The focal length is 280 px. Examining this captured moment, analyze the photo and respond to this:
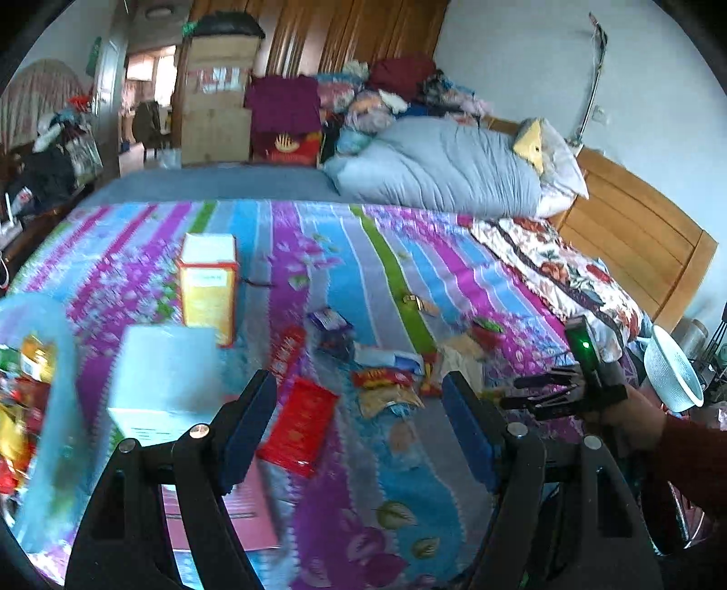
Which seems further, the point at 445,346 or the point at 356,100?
the point at 356,100

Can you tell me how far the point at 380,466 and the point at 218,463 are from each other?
26.1cm

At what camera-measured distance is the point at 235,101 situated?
46.25 inches

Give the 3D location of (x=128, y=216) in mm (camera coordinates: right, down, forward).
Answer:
(-657, -244, 554)

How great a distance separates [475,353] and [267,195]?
76.7 cm

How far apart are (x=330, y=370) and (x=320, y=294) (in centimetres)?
16.9

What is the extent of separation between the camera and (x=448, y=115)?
4.118ft

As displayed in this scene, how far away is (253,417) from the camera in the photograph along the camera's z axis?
0.275ft

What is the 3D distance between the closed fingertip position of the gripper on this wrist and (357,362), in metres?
0.255

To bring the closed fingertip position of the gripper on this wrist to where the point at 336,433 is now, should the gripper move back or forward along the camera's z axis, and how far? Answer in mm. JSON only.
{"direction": "forward", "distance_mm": 166}

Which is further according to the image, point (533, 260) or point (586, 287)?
point (533, 260)

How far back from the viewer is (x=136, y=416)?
0.304 feet

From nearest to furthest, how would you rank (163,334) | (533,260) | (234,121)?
(163,334) → (533,260) → (234,121)

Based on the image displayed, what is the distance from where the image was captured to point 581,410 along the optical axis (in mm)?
226

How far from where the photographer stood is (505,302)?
24.74 inches

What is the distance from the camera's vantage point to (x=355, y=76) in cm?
139.8

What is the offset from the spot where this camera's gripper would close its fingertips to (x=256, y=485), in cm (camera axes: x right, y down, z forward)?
(-10.1, 14.0, 8.1)

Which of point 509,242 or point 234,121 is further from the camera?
point 234,121

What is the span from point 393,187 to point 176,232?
71.3 centimetres

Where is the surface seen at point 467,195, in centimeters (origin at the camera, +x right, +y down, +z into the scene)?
(39.0, -39.9, 92.9)

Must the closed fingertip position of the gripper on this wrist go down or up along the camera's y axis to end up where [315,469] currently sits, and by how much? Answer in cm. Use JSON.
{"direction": "down", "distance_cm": 13.9}

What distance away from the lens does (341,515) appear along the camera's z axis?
216mm

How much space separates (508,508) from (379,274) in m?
0.572

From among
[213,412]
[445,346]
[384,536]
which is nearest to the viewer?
[213,412]

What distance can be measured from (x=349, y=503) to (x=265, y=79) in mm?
1996

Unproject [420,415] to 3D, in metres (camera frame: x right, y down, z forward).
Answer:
(0.077, 0.149, 0.344)

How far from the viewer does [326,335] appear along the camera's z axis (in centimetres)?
40.9
